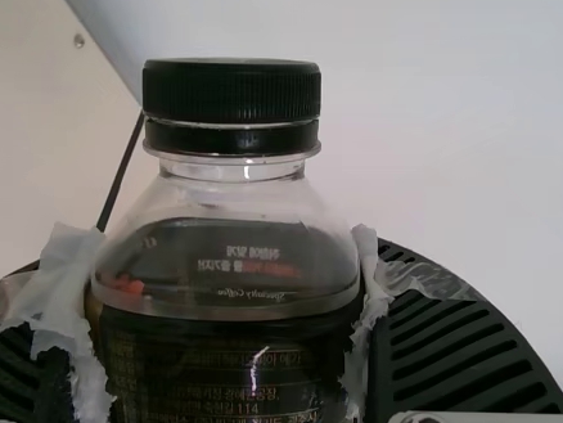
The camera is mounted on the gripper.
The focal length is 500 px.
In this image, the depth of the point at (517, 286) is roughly 35.4 inches.
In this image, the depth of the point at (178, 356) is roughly 3.4 inches.
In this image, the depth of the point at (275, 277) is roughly 3.6 inches.
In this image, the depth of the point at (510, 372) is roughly 3.3 inches.
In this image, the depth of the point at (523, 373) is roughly 3.3 inches.
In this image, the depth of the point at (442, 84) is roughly 21.8 inches.
